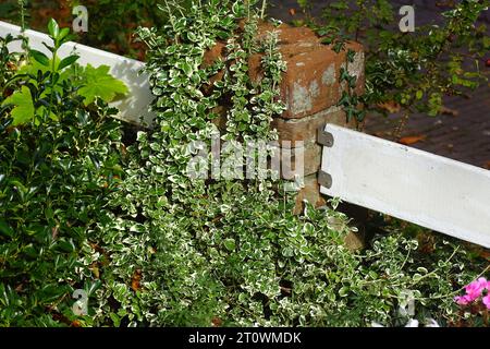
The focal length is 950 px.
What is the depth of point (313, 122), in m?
4.312
